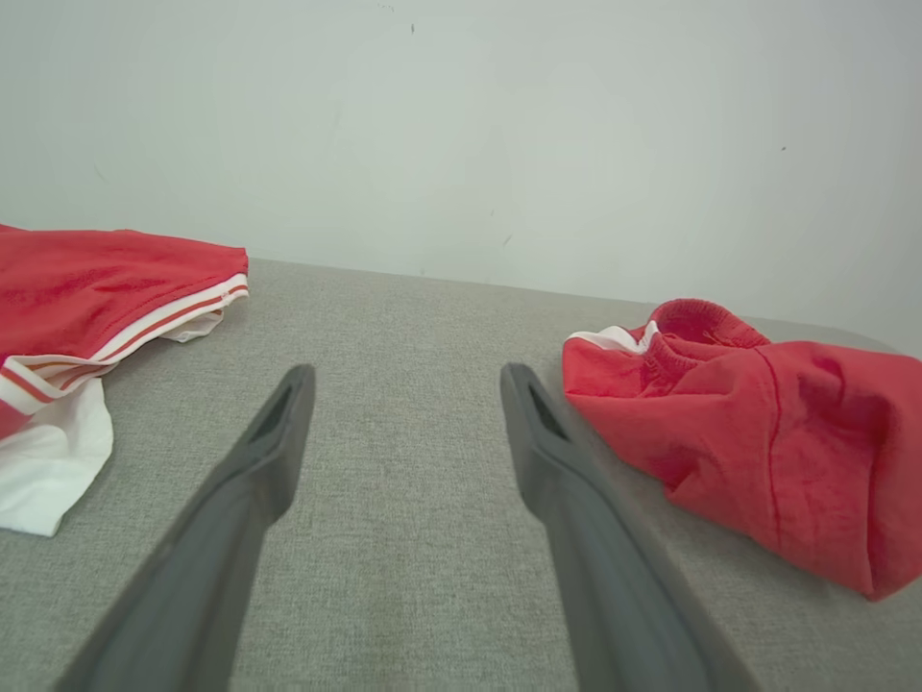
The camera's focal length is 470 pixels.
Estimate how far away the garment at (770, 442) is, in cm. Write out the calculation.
True span ≈ 8.9 cm
Endpoints: (728, 527), (820, 344)
Span in pixels = √((820 - 728)² + (527 - 344)²) = 205 px
Distance from the camera = focal length · true span / span in pixels = 470 · 8.9 / 205 = 20.4 cm
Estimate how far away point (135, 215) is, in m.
0.64
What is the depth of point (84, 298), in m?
0.26
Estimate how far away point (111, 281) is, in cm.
26.9
